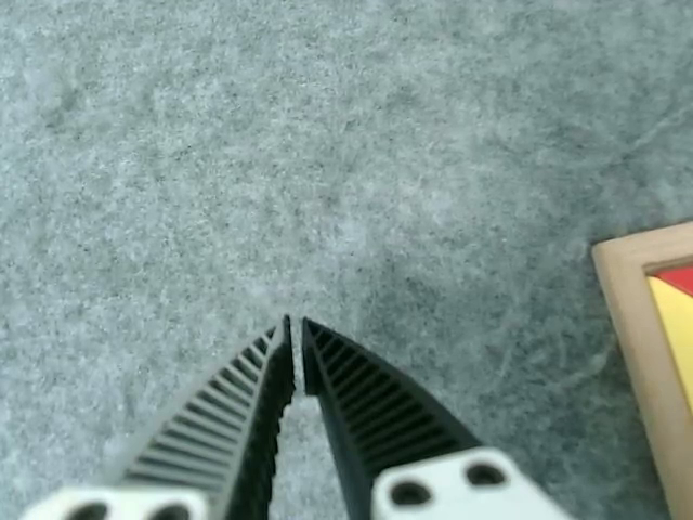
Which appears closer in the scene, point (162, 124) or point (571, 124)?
point (571, 124)

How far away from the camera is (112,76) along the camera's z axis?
0.193m

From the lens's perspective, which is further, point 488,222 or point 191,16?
point 191,16

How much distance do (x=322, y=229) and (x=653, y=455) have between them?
0.119 metres

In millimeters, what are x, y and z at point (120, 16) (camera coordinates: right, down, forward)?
(-91, -101, 196)

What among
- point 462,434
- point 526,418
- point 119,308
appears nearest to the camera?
point 462,434

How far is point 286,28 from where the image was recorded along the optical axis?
0.181m

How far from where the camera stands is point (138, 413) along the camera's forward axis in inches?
6.66

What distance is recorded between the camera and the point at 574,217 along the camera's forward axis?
0.498 ft

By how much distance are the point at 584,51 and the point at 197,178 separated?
0.138 metres

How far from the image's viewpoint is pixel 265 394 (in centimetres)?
10.1

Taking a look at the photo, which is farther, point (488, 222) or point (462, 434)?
point (488, 222)

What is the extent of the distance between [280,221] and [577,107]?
10.4 centimetres

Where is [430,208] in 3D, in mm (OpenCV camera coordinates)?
(27, -20, 161)

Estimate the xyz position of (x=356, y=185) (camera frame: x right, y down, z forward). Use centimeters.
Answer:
(0.3, -2.9, 16.7)

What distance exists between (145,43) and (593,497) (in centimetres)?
22.0

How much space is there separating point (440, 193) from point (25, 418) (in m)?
0.168

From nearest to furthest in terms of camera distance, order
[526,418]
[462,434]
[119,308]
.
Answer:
[462,434] < [526,418] < [119,308]

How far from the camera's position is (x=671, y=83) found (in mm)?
151

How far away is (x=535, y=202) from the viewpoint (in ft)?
0.507

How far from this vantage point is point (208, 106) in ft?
0.600

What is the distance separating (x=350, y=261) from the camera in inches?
6.44
